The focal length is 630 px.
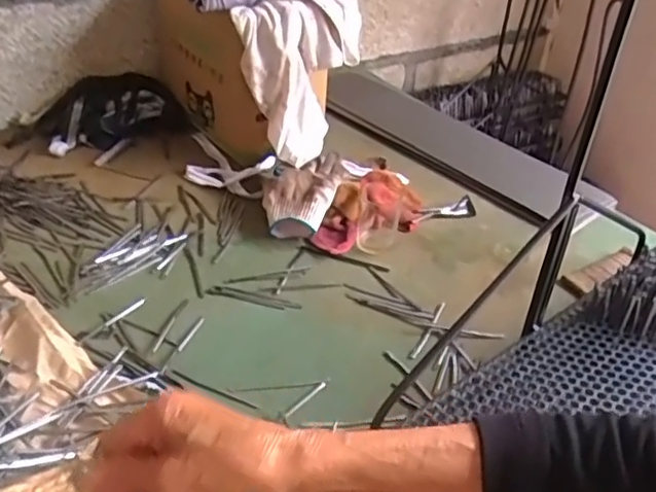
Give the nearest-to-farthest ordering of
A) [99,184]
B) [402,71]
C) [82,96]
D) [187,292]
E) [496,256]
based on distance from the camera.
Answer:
[187,292]
[496,256]
[99,184]
[82,96]
[402,71]

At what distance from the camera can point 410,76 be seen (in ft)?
5.229

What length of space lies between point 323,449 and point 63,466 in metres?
0.304

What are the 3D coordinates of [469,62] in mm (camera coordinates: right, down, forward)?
(353, -458, 1568)

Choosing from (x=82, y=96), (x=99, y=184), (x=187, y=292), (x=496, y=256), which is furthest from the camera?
(x=82, y=96)

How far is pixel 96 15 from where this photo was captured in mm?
1065

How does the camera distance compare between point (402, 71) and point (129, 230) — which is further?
point (402, 71)

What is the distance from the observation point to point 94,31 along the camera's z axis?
1.084m

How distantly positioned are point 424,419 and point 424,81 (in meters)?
1.242

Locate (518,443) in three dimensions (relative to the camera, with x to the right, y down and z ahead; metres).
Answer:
(0.111, 0.114, 0.364)

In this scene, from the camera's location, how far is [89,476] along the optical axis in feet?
1.219

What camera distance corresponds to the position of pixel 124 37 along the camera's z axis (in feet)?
3.575

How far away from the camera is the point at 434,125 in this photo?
1.154 m

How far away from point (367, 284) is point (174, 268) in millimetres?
249

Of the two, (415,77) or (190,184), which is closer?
(190,184)

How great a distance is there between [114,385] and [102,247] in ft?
0.848

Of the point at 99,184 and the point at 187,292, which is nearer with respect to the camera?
the point at 187,292

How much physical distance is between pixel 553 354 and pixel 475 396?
0.325 ft

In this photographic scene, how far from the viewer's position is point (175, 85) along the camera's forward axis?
1.105 m

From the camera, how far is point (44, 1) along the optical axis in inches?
40.73

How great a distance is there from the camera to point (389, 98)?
1.187 metres

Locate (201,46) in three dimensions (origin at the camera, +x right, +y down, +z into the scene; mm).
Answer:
(-210, -329, 1039)

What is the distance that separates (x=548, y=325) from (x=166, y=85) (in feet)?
2.631
